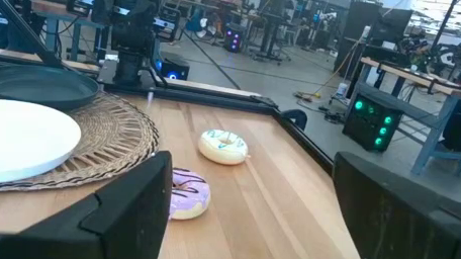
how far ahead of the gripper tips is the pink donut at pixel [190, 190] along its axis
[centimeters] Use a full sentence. The axial distance from the jaws to the pink donut at pixel [190, 190] is 23.6 cm.
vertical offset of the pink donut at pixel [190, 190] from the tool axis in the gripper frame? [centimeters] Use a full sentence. For the arm to point straight at the pink donut at pixel [190, 190], its up/down shift in the gripper frame is 16.5 cm down.
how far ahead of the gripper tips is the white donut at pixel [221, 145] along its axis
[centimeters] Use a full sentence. The axial distance from the jaws to the white donut at pixel [221, 145] is 39.0 cm.
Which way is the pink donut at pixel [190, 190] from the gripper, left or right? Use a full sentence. The side of the gripper that the pink donut at pixel [190, 190] is on is the left.
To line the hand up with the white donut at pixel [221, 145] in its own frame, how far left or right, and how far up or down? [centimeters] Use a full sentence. In the gripper's frame, pointing the fingers straight at the white donut at pixel [221, 145] calls for a shift of 0.1 cm left and 18.0 cm down.
